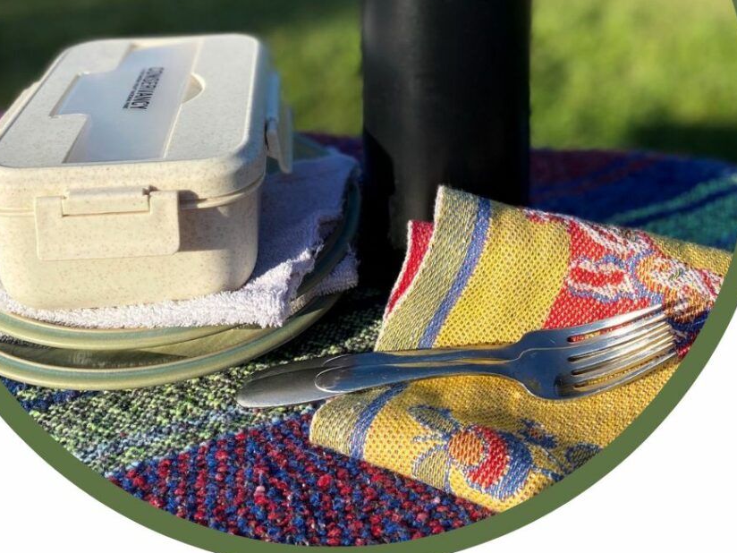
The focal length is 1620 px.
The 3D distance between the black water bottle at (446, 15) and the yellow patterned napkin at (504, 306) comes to 15.3 centimetres.
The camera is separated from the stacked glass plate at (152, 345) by 78.8 centimetres.
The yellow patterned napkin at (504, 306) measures 18.9 centimetres across.
